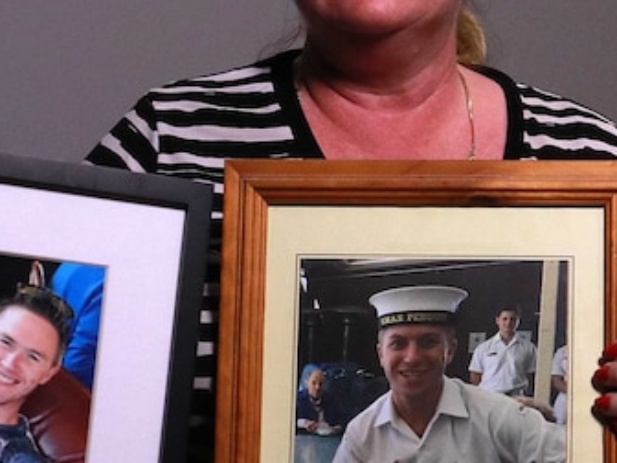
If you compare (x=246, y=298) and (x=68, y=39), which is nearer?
(x=246, y=298)

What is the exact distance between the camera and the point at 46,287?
0.90m

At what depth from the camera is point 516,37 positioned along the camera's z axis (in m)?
3.12

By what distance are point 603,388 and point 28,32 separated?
6.09 feet

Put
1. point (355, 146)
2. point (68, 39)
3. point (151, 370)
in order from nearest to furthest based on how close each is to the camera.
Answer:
point (151, 370)
point (355, 146)
point (68, 39)

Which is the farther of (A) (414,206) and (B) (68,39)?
(B) (68,39)

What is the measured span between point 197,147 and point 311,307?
23 cm

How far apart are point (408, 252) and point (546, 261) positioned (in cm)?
9

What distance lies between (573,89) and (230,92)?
214 cm

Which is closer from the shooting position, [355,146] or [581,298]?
[581,298]

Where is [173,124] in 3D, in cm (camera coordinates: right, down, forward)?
(-11, -8, 112)

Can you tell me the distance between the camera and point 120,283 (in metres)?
0.91

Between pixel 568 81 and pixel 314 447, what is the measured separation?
239cm

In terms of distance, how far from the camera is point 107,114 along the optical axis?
8.62 feet

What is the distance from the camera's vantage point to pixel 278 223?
946 mm

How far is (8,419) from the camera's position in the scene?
89 centimetres

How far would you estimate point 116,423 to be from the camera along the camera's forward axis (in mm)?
898

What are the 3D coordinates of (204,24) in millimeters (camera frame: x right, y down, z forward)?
(-197, -394, 2730)

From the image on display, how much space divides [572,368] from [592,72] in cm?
238

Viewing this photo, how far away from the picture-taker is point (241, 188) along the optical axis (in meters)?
0.93

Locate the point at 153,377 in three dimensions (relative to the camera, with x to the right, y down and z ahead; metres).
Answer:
(-0.10, 0.09, 0.91)

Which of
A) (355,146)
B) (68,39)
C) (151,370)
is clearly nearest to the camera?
(151,370)

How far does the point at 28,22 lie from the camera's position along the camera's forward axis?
8.44 feet
